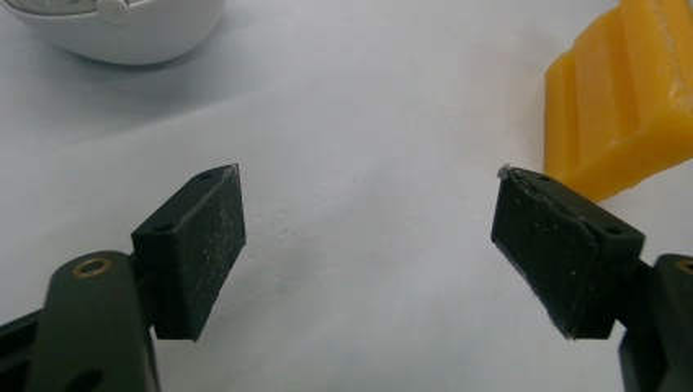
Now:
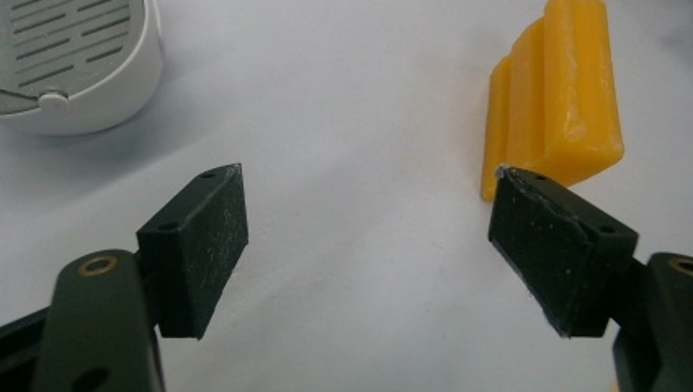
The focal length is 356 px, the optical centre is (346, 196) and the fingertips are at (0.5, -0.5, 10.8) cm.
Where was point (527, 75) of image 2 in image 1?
[602, 61]
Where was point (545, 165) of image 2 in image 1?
[640, 141]
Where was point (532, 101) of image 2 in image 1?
[613, 82]
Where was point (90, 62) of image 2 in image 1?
out of view
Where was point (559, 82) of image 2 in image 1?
[654, 56]
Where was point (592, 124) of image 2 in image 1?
out of view
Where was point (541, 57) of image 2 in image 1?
[620, 41]
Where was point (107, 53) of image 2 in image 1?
out of view
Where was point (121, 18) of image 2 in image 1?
out of view
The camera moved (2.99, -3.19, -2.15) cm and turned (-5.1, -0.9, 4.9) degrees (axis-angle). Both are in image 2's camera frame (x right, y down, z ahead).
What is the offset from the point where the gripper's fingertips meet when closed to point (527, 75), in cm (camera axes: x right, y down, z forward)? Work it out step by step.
Same point in image 1: (602, 61)
Lens distortion: small
With the camera's turn undone = (602, 61) rotated by (5.1, 0.9, -4.9) degrees = (607, -2)
Shift in x = 607 − 527 = 80 px
Pixels from centre = 607 − 346 = 261 px
Depth = (focal length × move right − pixels from centre × move ahead) / shift = (356 × 2.99 − 261 × (-2.15)) / 80 = (1064.44 − (-561.15)) / 80 = 1625.59 / 80 = 20.3 cm
Right of the camera = (x − centre x) × depth / focal length = (527 − 346) × 20.3 / 356 = 10.3 cm
Down from the camera = (y − centre y) × depth / focal length = (75 − 196) × 20.3 / 356 = -6.9 cm
Offset = (right, down, depth) − fingertips = (10.3, -6.9, 20.3) − (0.5, -0.5, 10.8) = (9.8, -6.4, 9.5) cm
Between the fingers? no
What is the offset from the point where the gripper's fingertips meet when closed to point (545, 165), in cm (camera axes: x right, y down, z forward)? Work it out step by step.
Same point in image 1: (640, 141)
Lens distortion: small
With the camera's turn undone = (640, 141) rotated by (5.1, 0.9, -4.9) degrees = (649, 81)
Shift in x = 649 − 545 = 104 px
Pixels from centre = 649 − 346 = 303 px
Depth = (focal length × move right − pixels from centre × move ahead) / shift = (356 × 2.99 − 303 × (-2.15)) / 104 = (1064.44 − (-651.45)) / 104 = 1715.89 / 104 = 16.5 cm
Right of the camera = (x − centre x) × depth / focal length = (545 − 346) × 16.5 / 356 = 9.2 cm
Down from the camera = (y − centre y) × depth / focal length = (165 − 196) × 16.5 / 356 = -1.4 cm
Offset = (right, down, depth) − fingertips = (9.2, -1.4, 16.5) − (0.5, -0.5, 10.8) = (8.7, -0.9, 5.7) cm
Between the fingers? no
